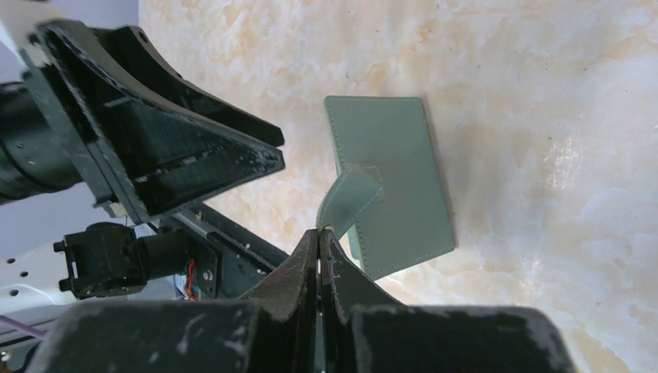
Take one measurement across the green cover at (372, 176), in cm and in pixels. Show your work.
Real size: about 10.3 cm
Edge pixels: (354, 97), (395, 271)
Size in pixels = sqrt((395 - 354)^2 + (271 - 97)^2) = 179 px
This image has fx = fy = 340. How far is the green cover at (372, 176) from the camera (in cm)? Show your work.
Distance = focal length * real size / size in pixels = 340 * 10.3 / 179 = 19.6 cm
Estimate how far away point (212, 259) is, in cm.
44.3
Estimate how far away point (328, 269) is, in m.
0.097
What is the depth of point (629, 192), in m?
0.158
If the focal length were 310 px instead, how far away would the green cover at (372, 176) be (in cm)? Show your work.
Distance = focal length * real size / size in pixels = 310 * 10.3 / 179 = 17.8 cm
